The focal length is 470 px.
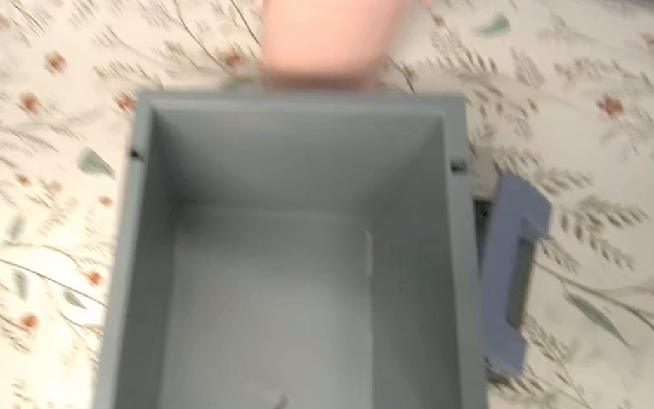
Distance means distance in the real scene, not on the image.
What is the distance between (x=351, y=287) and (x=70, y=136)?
23.2 centimetres

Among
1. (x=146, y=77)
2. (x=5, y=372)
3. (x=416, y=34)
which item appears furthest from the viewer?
(x=416, y=34)

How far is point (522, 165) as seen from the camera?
0.38m

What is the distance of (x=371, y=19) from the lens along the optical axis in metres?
0.31

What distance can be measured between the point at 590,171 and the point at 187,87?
281 mm

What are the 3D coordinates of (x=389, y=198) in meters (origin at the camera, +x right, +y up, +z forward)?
(0.033, 0.003, 0.315)

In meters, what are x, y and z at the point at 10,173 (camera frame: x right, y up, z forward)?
(-0.237, 0.025, 0.313)

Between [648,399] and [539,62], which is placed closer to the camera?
[648,399]

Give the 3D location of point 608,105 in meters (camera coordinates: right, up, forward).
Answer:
(0.180, 0.060, 0.409)

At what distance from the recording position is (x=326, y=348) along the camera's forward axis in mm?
305

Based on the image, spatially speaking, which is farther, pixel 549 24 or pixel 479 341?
pixel 549 24

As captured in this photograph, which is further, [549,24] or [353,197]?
[549,24]

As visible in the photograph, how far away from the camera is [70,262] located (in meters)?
0.30

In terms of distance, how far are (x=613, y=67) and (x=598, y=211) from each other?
107 mm

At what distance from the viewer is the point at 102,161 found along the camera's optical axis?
0.33 meters

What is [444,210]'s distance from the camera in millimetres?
236

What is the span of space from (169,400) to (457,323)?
6.78 inches

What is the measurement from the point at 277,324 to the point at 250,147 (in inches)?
4.28

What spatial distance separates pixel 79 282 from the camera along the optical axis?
0.957ft

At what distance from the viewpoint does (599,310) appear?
0.35 meters

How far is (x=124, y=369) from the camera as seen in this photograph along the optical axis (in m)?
0.18

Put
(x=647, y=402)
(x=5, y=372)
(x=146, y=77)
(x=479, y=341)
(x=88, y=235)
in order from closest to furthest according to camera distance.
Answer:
(x=479, y=341) → (x=5, y=372) → (x=88, y=235) → (x=647, y=402) → (x=146, y=77)

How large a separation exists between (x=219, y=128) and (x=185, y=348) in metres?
0.13
